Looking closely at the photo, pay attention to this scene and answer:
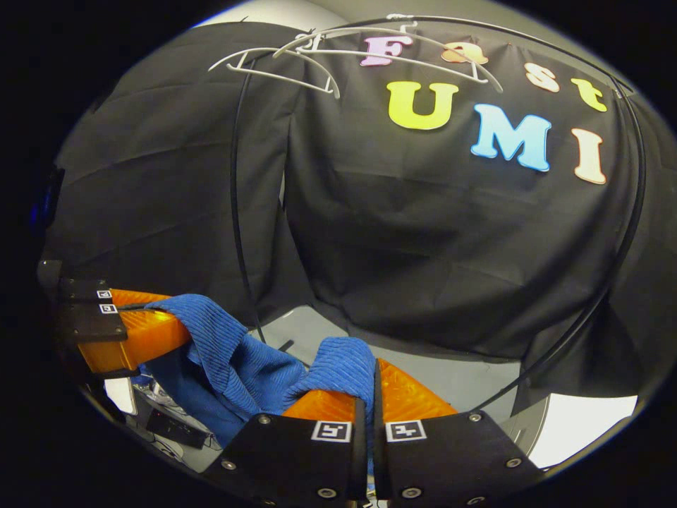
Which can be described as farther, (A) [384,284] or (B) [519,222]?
(A) [384,284]

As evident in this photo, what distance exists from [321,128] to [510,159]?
33.64 inches

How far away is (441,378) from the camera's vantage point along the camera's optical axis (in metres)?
0.780

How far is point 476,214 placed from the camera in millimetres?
765

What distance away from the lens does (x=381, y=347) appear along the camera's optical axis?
0.977 meters

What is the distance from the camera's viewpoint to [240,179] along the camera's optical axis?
884 mm

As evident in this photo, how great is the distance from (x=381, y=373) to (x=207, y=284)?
1039 mm

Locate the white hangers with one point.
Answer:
[333,46]

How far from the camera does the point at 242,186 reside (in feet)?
2.970

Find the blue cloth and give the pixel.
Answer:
(240,359)

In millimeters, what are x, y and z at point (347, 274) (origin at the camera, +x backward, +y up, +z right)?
(-1094, -111, 42)

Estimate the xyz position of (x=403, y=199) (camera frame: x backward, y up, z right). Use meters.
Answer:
(-0.885, 0.260, 0.263)

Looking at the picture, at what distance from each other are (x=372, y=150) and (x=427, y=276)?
2.200 ft

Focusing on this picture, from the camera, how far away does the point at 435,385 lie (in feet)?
2.459

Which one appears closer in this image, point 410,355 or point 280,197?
point 410,355

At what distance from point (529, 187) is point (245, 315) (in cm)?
149.0

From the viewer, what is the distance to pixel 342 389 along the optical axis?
0.097 m

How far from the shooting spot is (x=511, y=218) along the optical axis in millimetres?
693

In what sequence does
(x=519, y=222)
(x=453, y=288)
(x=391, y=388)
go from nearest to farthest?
(x=391, y=388) < (x=519, y=222) < (x=453, y=288)
